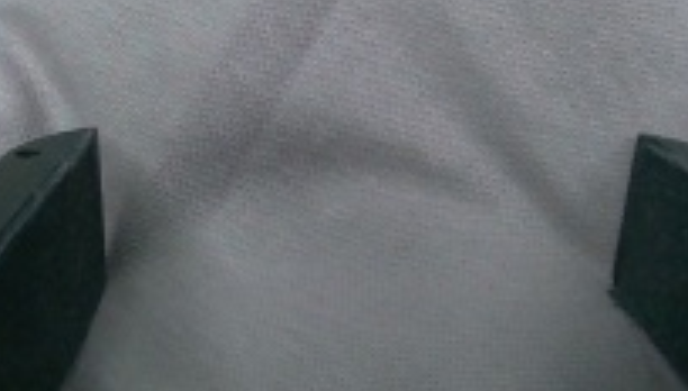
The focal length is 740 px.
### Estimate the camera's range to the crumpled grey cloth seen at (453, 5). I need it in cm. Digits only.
10.1

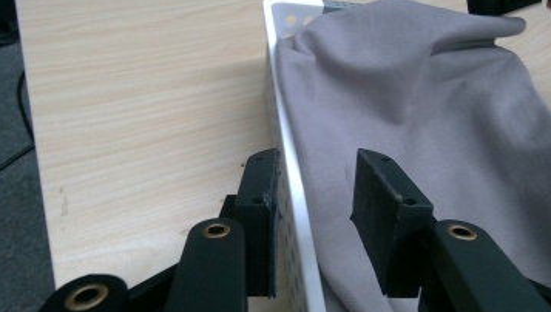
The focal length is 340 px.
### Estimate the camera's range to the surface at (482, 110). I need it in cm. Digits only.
22.6

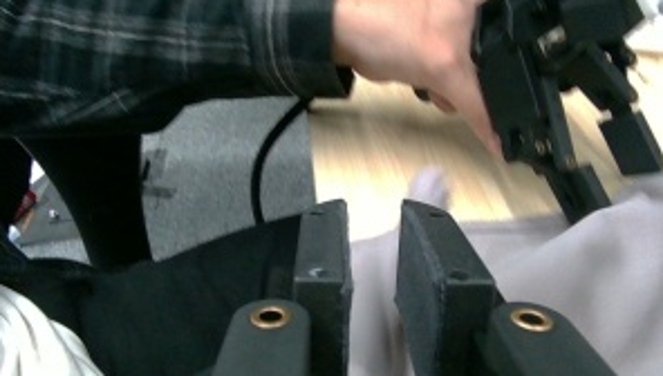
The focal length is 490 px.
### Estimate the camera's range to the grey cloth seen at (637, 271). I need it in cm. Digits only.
23.8

